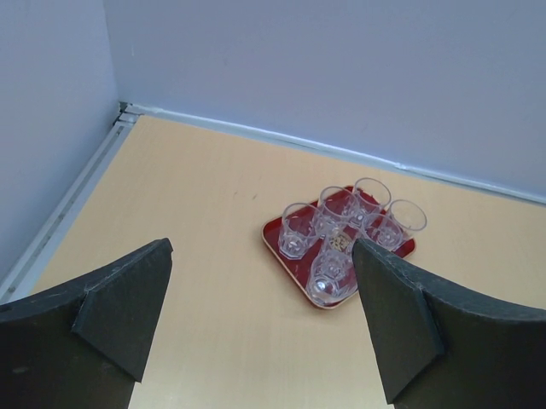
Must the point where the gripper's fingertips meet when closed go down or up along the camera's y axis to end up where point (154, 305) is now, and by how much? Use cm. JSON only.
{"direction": "down", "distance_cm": 2.1}

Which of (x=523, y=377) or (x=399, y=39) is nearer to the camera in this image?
(x=523, y=377)

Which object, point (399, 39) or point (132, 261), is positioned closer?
point (132, 261)

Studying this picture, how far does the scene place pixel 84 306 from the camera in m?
0.083

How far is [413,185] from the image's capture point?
0.698 m

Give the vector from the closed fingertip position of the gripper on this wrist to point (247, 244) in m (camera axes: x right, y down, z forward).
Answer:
(-0.036, 0.038, 0.360)

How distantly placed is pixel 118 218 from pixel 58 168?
0.136 meters

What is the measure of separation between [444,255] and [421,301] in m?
0.567

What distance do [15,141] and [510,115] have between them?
82.3cm

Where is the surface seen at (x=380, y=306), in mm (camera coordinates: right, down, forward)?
(37, 34, 117)

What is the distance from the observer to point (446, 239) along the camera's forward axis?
0.611 m

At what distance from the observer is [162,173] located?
1.872 ft

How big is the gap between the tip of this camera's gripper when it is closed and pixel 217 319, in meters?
0.310

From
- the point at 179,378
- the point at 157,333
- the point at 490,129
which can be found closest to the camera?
the point at 179,378

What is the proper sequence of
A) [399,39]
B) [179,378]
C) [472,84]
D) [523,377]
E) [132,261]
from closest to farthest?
[523,377] < [132,261] < [179,378] < [399,39] < [472,84]

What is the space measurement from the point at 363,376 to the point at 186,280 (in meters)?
0.259

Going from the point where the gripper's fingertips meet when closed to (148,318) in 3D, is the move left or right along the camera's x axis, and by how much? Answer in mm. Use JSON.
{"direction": "left", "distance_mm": 41}

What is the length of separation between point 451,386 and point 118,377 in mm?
92

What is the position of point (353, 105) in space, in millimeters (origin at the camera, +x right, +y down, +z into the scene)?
(154, -206, 656)

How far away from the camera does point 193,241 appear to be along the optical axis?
1.618 ft

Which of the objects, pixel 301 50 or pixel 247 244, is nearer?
pixel 247 244

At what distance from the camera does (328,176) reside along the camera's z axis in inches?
25.83

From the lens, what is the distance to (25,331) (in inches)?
2.52

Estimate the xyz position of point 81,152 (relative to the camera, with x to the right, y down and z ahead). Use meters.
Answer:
(-0.339, -0.099, 0.579)

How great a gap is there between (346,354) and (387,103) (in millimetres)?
468

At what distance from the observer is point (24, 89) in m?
0.416

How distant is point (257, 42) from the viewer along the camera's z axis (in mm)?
584
